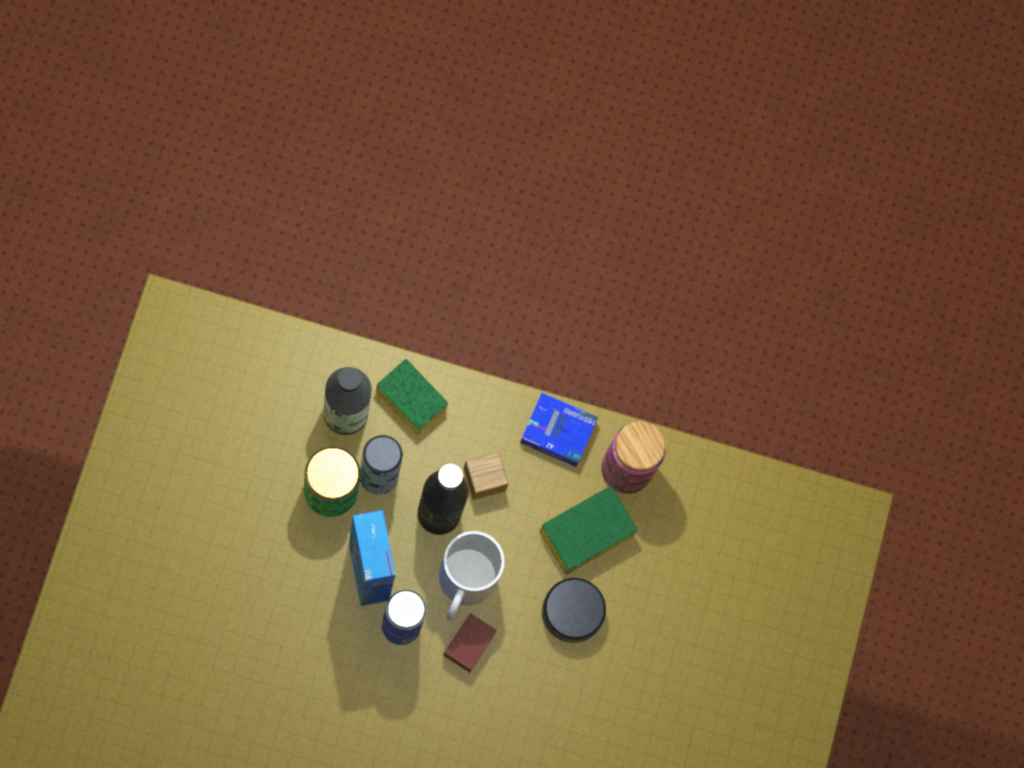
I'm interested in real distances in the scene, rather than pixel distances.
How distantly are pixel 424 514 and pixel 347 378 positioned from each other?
0.219 metres

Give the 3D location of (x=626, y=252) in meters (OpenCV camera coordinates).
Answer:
(0.193, -0.222, 4.284)

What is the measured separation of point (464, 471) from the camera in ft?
11.434

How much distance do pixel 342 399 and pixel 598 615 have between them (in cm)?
45.3

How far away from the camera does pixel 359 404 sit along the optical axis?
335.7cm

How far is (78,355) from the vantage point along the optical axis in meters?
4.152

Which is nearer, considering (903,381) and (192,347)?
(192,347)

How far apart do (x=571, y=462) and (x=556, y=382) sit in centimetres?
73.4

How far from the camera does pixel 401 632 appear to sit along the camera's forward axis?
10.876ft

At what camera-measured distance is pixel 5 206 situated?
13.800 ft

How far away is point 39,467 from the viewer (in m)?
4.099

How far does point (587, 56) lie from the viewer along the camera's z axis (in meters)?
4.369

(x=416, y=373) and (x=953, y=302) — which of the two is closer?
(x=416, y=373)

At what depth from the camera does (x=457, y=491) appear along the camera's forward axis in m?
3.291

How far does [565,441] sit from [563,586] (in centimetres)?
20.3

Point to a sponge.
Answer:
(588,530)

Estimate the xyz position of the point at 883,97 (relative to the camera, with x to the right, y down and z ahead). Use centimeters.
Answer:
(64.3, -49.6, 440.0)

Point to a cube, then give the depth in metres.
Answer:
(485, 475), 3.441 metres
